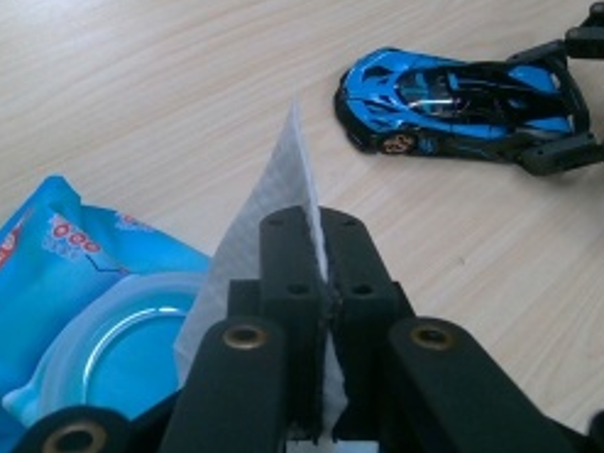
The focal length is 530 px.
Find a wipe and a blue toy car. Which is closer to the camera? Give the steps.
Wipe: pixel (67, 248), depth ≈ 18.2 cm
Blue toy car: pixel (424, 104), depth ≈ 31.5 cm
Compare the depths: 18.2 < 31.5
Closer: wipe
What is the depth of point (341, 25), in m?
0.37
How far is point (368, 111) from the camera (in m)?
0.31
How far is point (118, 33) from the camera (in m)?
0.33
